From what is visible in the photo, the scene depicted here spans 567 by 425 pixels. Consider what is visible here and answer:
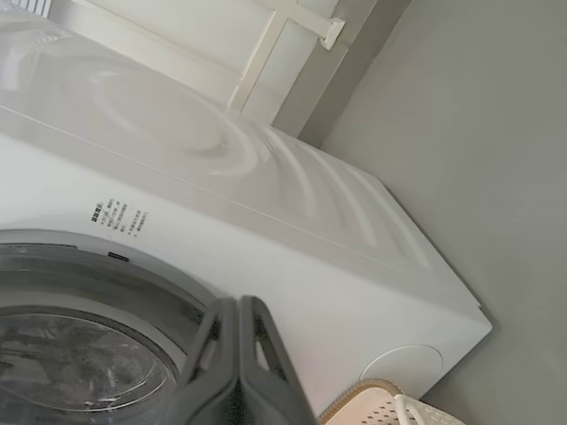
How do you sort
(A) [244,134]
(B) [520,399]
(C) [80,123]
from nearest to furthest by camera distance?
(C) [80,123] < (B) [520,399] < (A) [244,134]

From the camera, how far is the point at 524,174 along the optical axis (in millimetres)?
647

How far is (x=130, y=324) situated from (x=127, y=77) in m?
0.371

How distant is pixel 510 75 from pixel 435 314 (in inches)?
16.27

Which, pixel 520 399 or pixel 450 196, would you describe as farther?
pixel 450 196

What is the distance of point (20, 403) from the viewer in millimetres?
543

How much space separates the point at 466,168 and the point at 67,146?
1.934 feet

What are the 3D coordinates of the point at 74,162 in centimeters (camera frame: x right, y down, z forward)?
(-18.1, -4.3, 38.0)

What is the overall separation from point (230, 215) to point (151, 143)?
13.1 centimetres

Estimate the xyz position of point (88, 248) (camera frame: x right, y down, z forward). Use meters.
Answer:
(-0.178, 0.033, 0.399)

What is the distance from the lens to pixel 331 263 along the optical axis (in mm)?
476

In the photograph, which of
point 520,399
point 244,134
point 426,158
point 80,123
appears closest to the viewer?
point 80,123

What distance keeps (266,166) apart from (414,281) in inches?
9.13

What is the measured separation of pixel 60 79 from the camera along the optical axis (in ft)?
1.678

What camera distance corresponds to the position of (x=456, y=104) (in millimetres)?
833

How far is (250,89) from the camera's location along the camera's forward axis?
1158mm

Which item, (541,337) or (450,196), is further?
(450,196)

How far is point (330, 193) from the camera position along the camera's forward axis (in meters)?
0.644

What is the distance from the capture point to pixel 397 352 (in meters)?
0.557

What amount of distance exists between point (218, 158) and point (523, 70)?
0.473m

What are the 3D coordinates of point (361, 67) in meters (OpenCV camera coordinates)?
(0.181, -0.351, 1.171)

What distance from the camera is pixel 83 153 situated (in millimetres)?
398

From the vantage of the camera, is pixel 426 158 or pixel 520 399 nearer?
pixel 520 399
